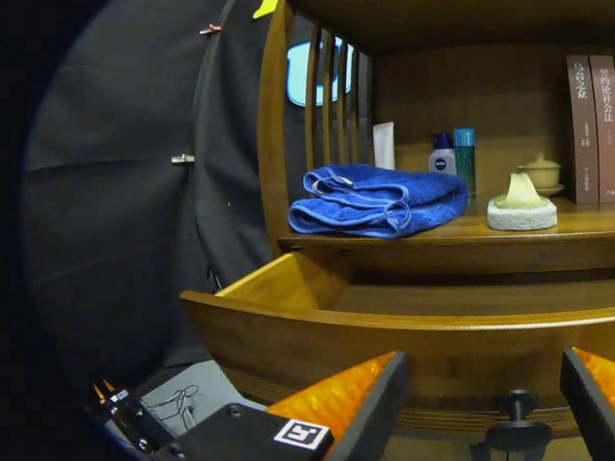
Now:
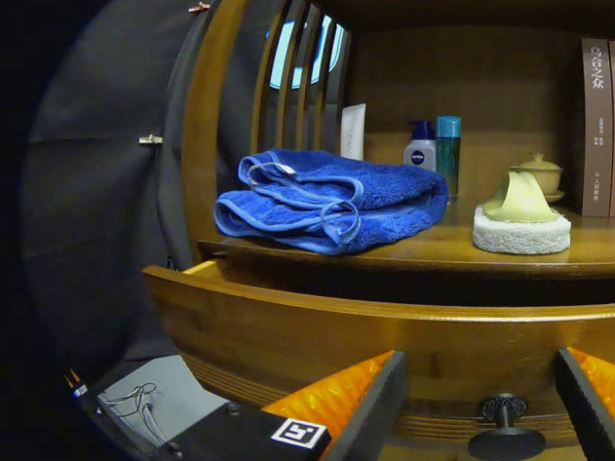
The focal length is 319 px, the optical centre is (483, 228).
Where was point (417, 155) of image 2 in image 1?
[440, 162]
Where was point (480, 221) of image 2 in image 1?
[491, 210]
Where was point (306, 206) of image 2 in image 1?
[367, 206]
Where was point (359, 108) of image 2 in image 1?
[388, 126]
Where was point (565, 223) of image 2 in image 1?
[552, 207]
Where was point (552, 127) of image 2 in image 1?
[550, 130]
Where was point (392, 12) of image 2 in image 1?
[404, 39]
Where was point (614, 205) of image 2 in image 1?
[602, 193]
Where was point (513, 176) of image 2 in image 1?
[513, 176]
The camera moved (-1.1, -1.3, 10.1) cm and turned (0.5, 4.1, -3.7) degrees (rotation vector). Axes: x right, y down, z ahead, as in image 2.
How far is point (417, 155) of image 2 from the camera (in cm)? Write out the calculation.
Match in image 1: (440, 162)
Lens distortion: too large to triangulate
Depth by eye ~ 49.0 cm
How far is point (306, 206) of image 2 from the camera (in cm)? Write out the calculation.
Match in image 1: (367, 206)
Lens distortion: too large to triangulate
Depth by eye ~ 21.1 cm
